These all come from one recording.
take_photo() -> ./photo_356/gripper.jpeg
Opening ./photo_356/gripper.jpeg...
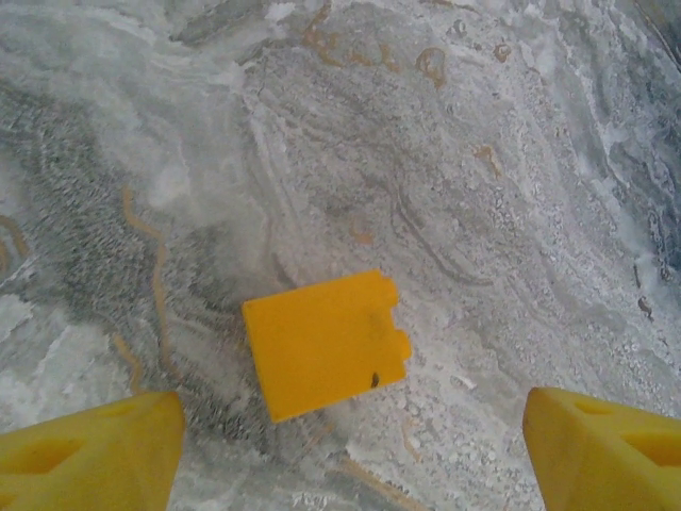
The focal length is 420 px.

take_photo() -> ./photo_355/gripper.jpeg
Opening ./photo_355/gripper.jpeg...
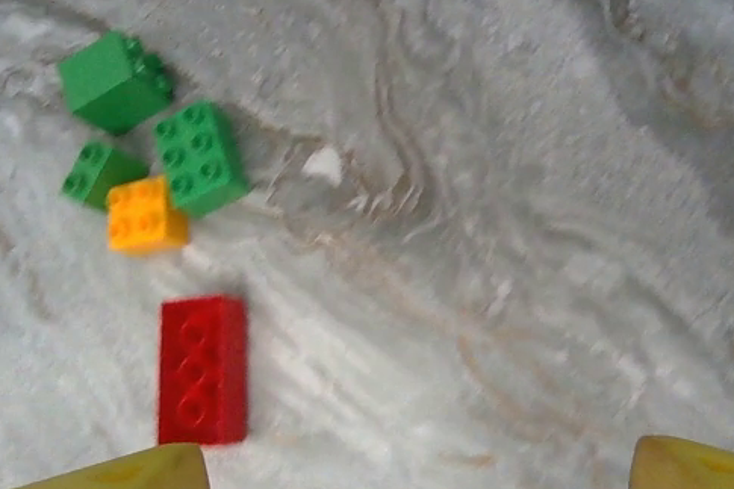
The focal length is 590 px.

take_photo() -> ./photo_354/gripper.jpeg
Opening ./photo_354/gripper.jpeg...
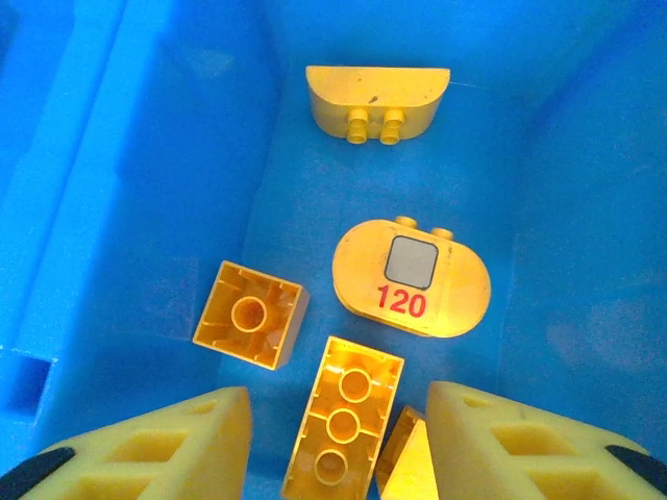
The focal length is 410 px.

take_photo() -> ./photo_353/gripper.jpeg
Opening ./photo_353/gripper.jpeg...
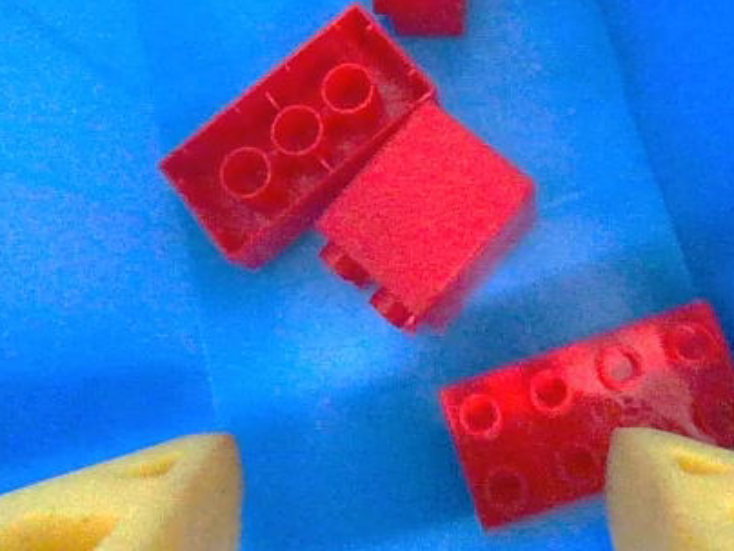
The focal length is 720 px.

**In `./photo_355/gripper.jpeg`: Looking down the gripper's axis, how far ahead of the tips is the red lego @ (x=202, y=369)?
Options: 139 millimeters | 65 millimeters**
139 millimeters

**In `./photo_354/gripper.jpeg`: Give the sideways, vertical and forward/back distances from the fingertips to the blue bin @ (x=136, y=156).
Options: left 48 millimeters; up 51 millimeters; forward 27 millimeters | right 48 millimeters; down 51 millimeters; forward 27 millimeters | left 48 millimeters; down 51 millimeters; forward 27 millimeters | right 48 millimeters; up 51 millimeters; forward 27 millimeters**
left 48 millimeters; up 51 millimeters; forward 27 millimeters

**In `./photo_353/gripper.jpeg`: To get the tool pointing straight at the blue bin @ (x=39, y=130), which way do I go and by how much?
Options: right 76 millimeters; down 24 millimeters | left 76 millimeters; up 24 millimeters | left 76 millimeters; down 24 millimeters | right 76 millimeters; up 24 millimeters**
left 76 millimeters; up 24 millimeters

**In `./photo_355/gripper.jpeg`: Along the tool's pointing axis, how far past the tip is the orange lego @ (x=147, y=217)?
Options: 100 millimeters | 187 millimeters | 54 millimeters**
187 millimeters

